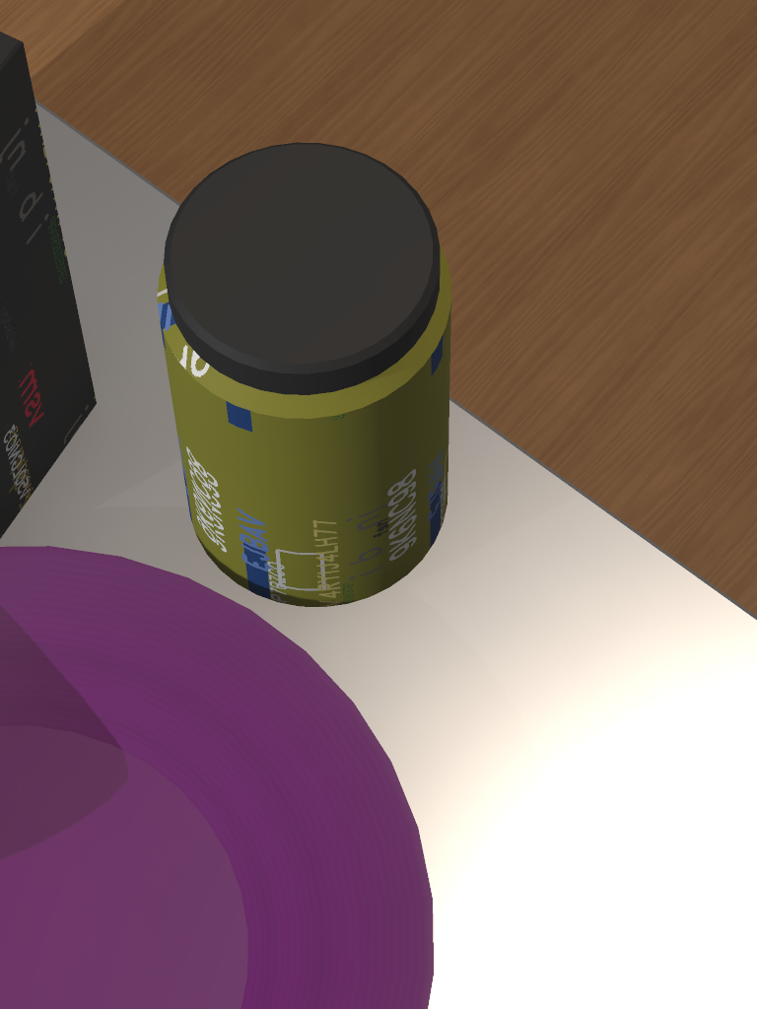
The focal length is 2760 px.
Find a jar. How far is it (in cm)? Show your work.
Location: (309, 371)
Endpoints: (169, 374), (449, 374)
Size in pixels = 449 - 169 = 280 px
Actual size ~ 8.0 cm
Distance = focal length * actual size / size in pixels = 2760 * 8.0 / 280 = 78.9 cm
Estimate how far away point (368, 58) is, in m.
1.826
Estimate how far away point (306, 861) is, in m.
0.805
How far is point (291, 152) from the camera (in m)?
0.765
